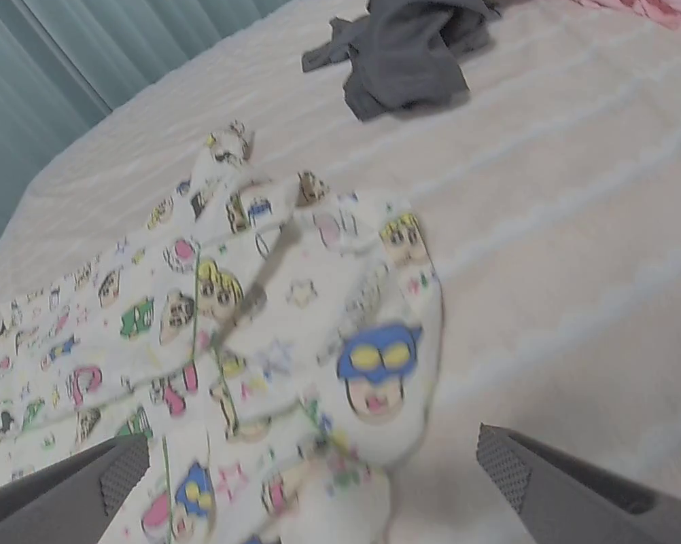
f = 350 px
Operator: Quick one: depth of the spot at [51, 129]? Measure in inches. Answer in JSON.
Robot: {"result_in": 46.5}
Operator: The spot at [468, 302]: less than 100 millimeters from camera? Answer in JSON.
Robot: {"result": false}
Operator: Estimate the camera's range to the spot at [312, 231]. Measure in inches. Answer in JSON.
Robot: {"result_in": 11.0}
